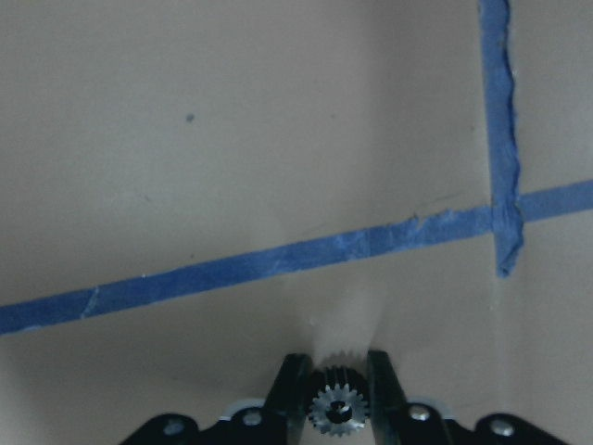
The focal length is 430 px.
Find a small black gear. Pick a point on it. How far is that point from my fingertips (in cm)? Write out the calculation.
Where the fingertips would meet: at (332, 377), depth: about 16.0 cm
Small black gear: at (338, 391), depth: about 14.0 cm
Ahead = object depth - fingertip depth = 14.0 - 16.0 = -2.0 cm
Right of the fingertips: about 0.1 cm
Down from the fingertips: about -0.3 cm
Total distance = sqrt(ahead^2 + right^2 + down^2) = sqrt((-2.0)^2 + 0.1^2 + (-0.3)^2) = 2.0 cm
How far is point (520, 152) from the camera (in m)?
0.14
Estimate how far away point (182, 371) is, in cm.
15.1
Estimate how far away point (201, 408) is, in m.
0.15
